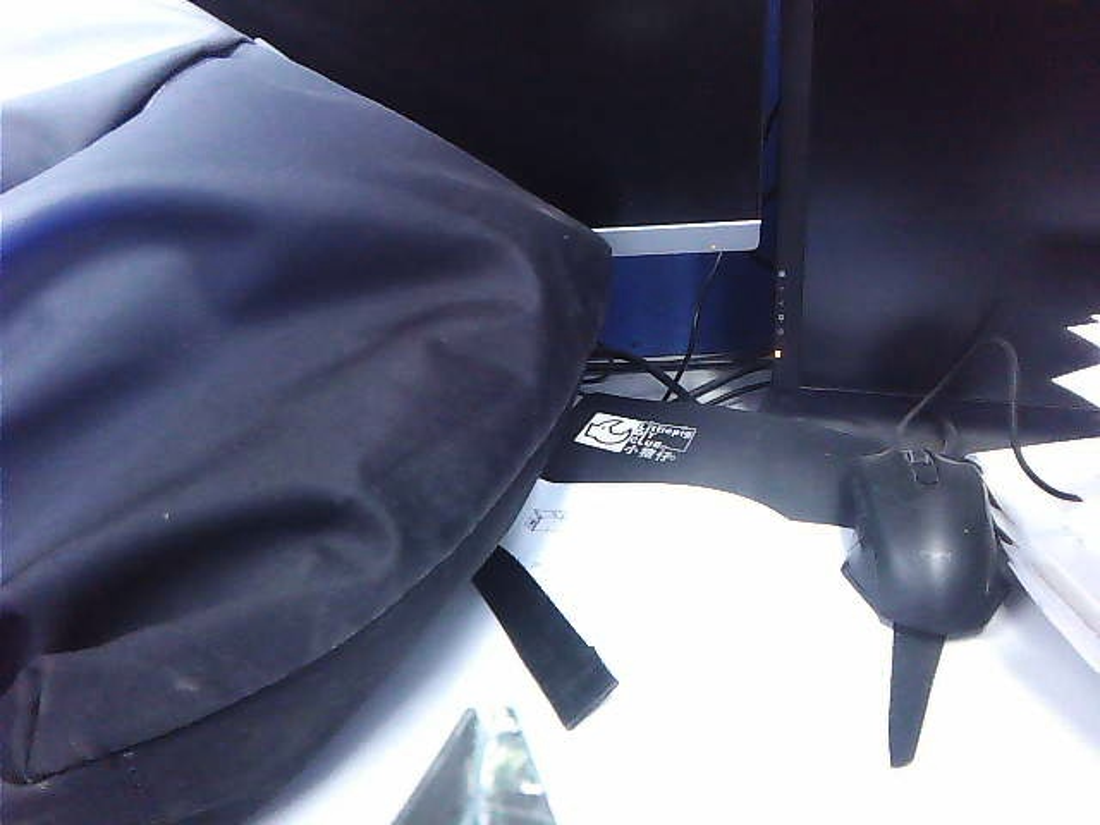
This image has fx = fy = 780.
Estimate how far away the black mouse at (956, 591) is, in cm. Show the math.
True size ≈ 6.2 cm
Opposite edges: (876, 612), (1006, 579)
Size in the image = √((1006 - 876)² + (612 - 579)²) = 134 px
Depth = focal length · true size / size in the image = 780 · 6.2 / 134 = 36.1 cm
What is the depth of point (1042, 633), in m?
0.330
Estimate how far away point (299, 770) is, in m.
0.267
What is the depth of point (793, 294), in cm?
44.5
